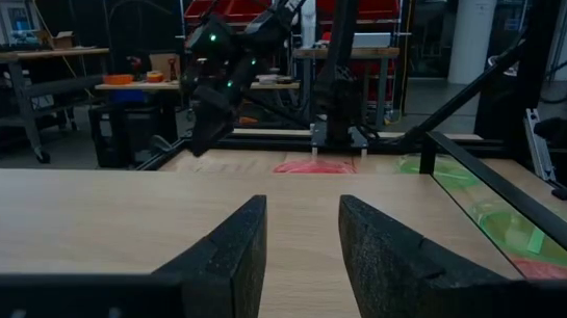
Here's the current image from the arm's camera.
Tell me how far into the scene the spot at pixel (419,74) sits, measured from the camera. Report lengths in m.
4.478 metres
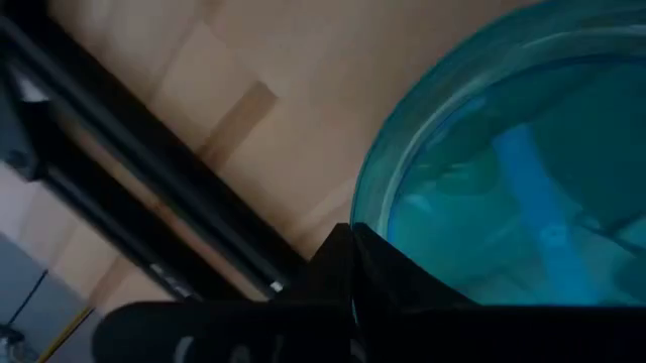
Tell me how far into the scene the spot at pixel (78,119) sits, measured from the camera. Report lengths in m.
0.152 metres
